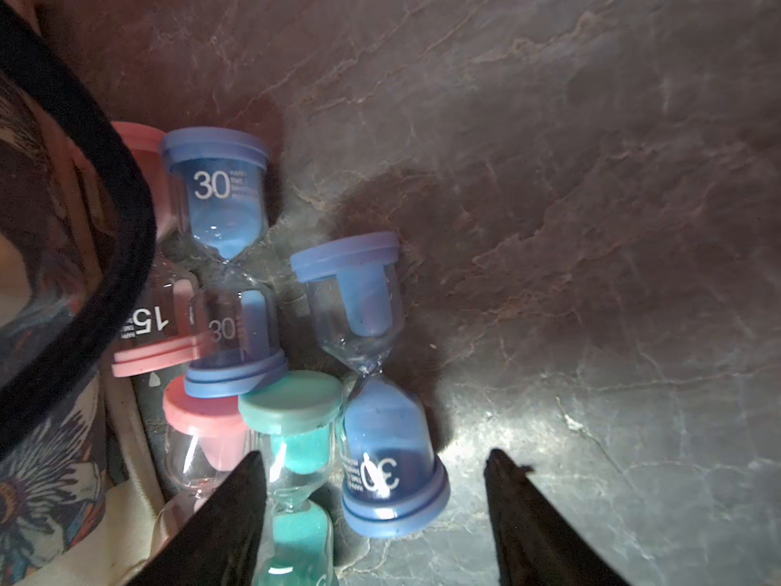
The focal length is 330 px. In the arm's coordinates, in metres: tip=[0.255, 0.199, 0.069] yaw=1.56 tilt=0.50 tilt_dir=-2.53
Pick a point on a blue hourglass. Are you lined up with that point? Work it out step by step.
Blue hourglass: pixel (377, 406)
Going straight down, the gripper lands at: (399, 424)
Error right in the picture ≈ -0.008 m
Error up in the picture ≈ 0.006 m
Picture right, in the arm's axes = (cos(yaw), sin(yaw)) = (cos(1.56), sin(1.56)) = (0.011, 1.000)
Picture up, in the arm's axes = (-sin(yaw), cos(yaw)) = (-1.000, 0.011)
Move = error right × picture right + error up × picture up = -0.008 × (0.011, 1.000) + 0.006 × (-1.000, 0.011) = (-0.006, -0.008) m
New position = tip + move = (0.255, 0.199) + (-0.006, -0.008) = (0.249, 0.191) m
Length of the move = √((-0.006)² + (-0.008)²) = 0.010 m
Lined up (within 0.02 m)? 0.010 < 0.02, so yes
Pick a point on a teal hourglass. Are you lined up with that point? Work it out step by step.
Teal hourglass: pixel (298, 437)
Going straight down, the gripper lands at: (399, 424)
Error right in the picture ≈ -0.040 m
Error up in the picture ≈ -0.008 m
Picture right, in the arm's axes = (cos(yaw), sin(yaw)) = (cos(1.56), sin(1.56)) = (0.011, 1.000)
Picture up, in the arm's axes = (-sin(yaw), cos(yaw)) = (-1.000, 0.011)
Move = error right × picture right + error up × picture up = -0.040 × (0.011, 1.000) + (-0.008) × (-1.000, 0.011) = (0.008, -0.040) m
New position = tip + move = (0.255, 0.199) + (0.008, -0.040) = (0.263, 0.159) m
Length of the move = √(0.008² + (-0.040)²) = 0.041 m
Lined up (within 0.02 m)? 0.041 ≥ 0.02, so no
